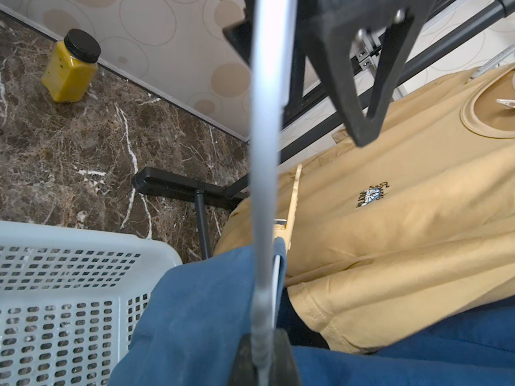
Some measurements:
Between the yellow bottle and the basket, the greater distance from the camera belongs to the yellow bottle.
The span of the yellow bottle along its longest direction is 11.2 cm.
